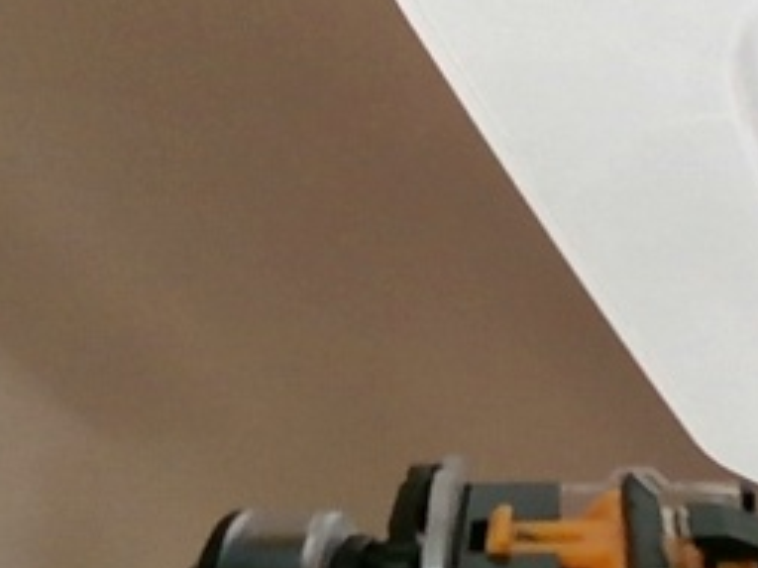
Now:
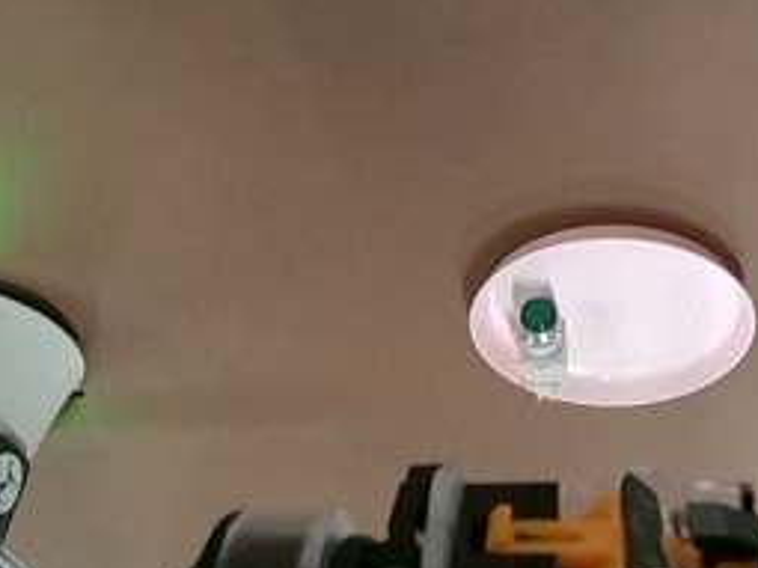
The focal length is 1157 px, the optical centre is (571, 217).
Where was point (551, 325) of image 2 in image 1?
out of view
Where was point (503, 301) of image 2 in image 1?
out of view
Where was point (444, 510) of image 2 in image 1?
on the gripper
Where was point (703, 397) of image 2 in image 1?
out of view
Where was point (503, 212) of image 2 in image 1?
out of view
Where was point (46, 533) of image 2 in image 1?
out of view
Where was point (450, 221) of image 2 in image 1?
out of view
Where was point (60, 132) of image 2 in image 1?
out of view
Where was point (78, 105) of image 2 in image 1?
out of view
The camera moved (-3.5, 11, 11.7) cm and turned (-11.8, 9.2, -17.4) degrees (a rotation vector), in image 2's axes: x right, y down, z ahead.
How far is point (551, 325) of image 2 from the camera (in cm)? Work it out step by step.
Same point in image 1: out of view, so can't triangulate
Estimated depth ≈ 74.2 cm
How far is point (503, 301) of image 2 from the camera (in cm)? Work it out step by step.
Same point in image 1: out of view, so can't triangulate
Estimated depth ≈ 72.8 cm
